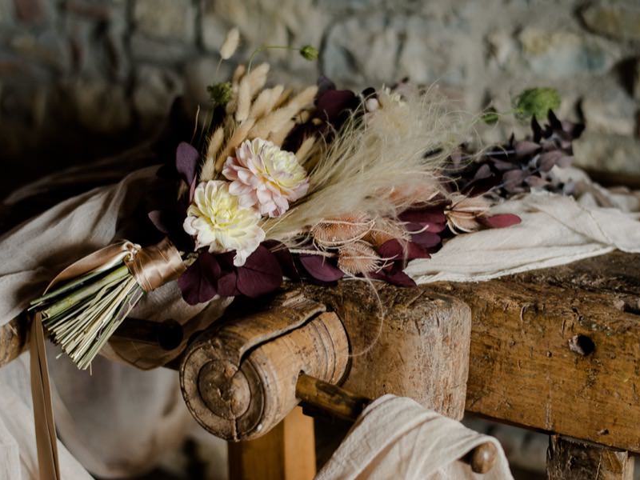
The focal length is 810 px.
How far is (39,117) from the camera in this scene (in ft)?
6.31

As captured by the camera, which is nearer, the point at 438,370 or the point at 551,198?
the point at 438,370

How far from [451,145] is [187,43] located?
917 mm

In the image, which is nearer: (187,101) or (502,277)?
(502,277)

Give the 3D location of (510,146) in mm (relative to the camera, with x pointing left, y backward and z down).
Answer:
(-261, -1109, -128)

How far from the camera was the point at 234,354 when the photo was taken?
743 mm

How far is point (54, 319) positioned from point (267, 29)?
0.91 meters

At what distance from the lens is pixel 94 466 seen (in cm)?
148

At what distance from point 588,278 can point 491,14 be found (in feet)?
2.07

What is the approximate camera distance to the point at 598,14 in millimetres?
1289

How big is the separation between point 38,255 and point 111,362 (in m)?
0.48

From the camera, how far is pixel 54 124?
1.92m

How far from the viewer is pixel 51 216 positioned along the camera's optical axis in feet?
3.28

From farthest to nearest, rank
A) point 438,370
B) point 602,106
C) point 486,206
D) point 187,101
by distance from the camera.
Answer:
1. point 187,101
2. point 602,106
3. point 486,206
4. point 438,370

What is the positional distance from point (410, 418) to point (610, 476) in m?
0.25

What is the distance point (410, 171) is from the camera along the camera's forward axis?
87 cm

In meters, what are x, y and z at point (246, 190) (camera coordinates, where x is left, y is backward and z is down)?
(0.08, -0.84, -0.05)

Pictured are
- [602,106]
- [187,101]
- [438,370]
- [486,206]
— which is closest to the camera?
[438,370]

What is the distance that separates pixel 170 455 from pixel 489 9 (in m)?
1.26

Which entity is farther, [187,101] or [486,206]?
[187,101]

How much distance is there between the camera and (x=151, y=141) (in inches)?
52.5

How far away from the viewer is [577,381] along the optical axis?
2.67ft

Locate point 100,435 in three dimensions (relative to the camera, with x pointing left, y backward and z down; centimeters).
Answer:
(39, -144, 35)
